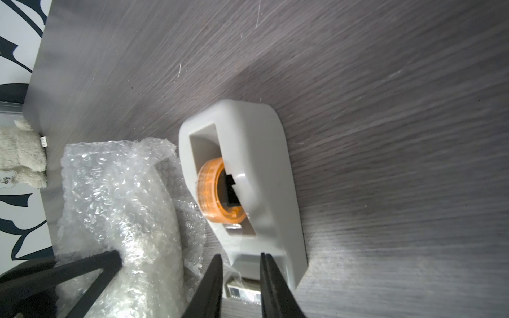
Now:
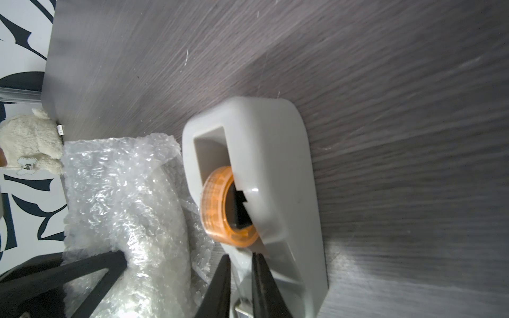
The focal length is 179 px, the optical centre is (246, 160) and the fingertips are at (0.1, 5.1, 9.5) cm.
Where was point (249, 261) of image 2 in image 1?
[239, 242]
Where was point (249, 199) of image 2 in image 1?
[237, 182]
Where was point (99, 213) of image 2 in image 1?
[96, 212]
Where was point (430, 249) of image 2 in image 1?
[381, 218]
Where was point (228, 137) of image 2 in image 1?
[219, 132]
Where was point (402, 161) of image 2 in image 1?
[356, 149]
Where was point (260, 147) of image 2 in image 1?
[245, 139]
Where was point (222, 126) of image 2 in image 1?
[214, 123]
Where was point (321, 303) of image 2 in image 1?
[301, 277]
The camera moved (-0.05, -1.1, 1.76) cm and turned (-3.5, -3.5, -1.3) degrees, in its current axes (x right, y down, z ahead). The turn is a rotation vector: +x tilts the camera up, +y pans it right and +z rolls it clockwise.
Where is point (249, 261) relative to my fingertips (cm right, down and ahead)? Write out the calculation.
Same point in image 1: (239, 242)
Lens distortion: small
Without the rotation = (239, 242) rotated by (3.5, 3.5, 1.3) degrees = (248, 229)
Shift in y = 229 - 261 = -32 px
Pixels from centre = 229 - 160 = 69 px
Depth = (focal length × move down - pixels from centre × move ahead) / shift = (179 × (-1.1) - 69 × 1.76) / (-32) = (-196.9 - 121.44) / (-32) = -318.34 / (-32) = 9.9 cm
Right of the camera ≈ 0.2 cm
Down from the camera ≈ 5.3 cm
Offset = (right, down, depth) - fingertips = (0.2, 5.3, 9.9) - (0.1, 5.1, 9.5) = (0.1, 0.2, 0.4) cm
Between the fingers? yes
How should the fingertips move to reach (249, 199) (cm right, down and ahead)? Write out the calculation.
Same point in image 1: (237, 182)
Lens distortion: small
Without the rotation = (237, 182) rotated by (3.5, 3.5, 1.3) degrees = (248, 171)
Shift in y = 171 - 199 = -28 px
Pixels from centre = 171 - 160 = 11 px
Depth = (focal length × move down - pixels from centre × move ahead) / shift = (179 × (-1.1) - 11 × 1.76) / (-28) = (-196.9 - 19.36) / (-28) = -216.26 / (-28) = 7.7 cm
Right of the camera = (x - centre x) × depth / focal length = (249 - 246) × 7.7 / 179 = 0.1 cm
Down from the camera = (y - centre y) × depth / focal length = (199 - 160) × 7.7 / 179 = 1.7 cm
Offset = (right, down, depth) - fingertips = (0.1, 1.7, 7.7) - (0.1, 5.1, 9.5) = (0.0, -3.4, -1.8) cm
Between the fingers? no
